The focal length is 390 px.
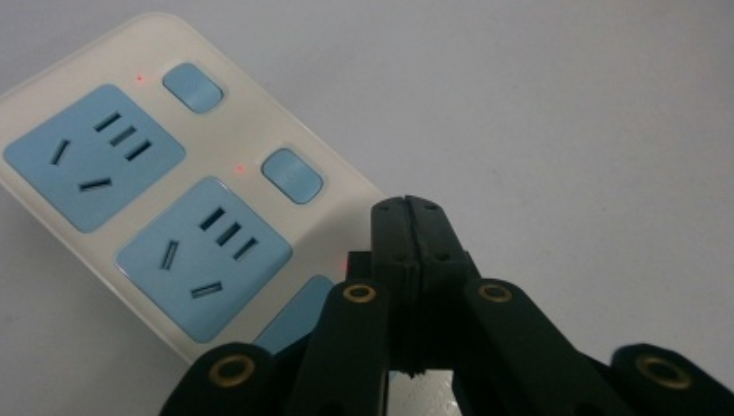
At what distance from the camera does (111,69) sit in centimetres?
11.7

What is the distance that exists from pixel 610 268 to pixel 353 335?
0.485 feet

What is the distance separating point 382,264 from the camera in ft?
0.262

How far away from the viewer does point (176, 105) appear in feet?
0.385

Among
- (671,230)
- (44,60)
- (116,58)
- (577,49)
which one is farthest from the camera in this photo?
(577,49)

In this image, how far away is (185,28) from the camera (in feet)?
0.416

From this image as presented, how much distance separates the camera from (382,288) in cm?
7.4

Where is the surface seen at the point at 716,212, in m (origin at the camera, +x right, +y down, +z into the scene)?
(0.166, 0.002, 0.185)

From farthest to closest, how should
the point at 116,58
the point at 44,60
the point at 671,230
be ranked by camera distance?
1. the point at 671,230
2. the point at 44,60
3. the point at 116,58

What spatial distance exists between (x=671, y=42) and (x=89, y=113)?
27.8 centimetres

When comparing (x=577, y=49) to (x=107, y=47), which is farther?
(x=577, y=49)

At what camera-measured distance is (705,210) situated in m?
0.184

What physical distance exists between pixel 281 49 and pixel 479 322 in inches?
5.70

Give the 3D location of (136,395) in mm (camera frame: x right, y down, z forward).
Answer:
(-70, 57, 118)

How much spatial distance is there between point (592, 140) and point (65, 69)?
0.680 ft

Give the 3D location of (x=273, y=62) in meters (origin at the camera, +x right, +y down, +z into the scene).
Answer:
(-0.039, -0.061, 0.164)

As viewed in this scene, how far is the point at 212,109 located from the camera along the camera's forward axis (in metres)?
0.120

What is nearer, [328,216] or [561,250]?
[328,216]

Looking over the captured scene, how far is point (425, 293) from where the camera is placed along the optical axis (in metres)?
0.079

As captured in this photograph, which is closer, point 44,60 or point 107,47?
point 107,47

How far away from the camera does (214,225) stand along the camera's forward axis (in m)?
0.109

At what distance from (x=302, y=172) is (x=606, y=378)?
0.093 meters

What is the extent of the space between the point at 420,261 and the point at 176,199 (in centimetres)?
7.1
